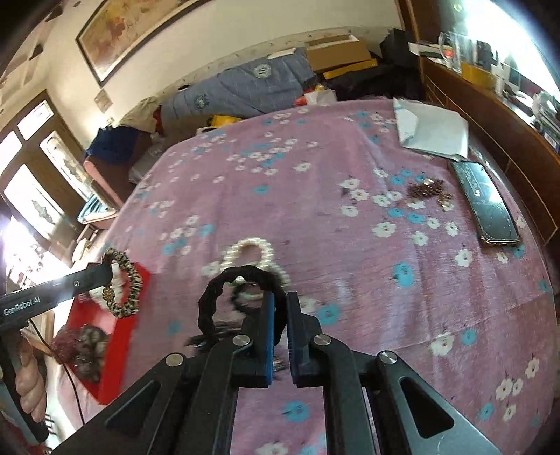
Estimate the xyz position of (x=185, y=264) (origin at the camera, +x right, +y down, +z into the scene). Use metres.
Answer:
(-0.132, 0.033, 0.292)

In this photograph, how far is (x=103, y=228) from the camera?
2.19 metres

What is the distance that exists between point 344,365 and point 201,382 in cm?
4.8

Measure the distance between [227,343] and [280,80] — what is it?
5.076 feet

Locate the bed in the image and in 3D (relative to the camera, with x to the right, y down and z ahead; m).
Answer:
[315, 217], at (0.049, -0.030, 0.267)

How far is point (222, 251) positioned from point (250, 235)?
0.04 meters

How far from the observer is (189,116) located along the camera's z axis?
1470 mm

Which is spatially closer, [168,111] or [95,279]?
[95,279]

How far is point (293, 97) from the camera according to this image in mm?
1193

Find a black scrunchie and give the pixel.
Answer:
(224,294)

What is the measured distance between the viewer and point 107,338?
0.23 m

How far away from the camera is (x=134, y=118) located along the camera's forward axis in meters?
1.38

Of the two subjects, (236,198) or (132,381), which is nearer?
(132,381)

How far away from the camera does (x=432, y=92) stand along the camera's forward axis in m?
0.59

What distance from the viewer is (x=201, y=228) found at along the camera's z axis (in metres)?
0.33

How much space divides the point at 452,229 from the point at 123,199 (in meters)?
2.06

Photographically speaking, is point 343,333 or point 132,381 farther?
point 132,381

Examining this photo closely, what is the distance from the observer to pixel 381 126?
1.129ft

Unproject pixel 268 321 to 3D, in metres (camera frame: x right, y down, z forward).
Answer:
(-0.004, 0.035, 0.090)
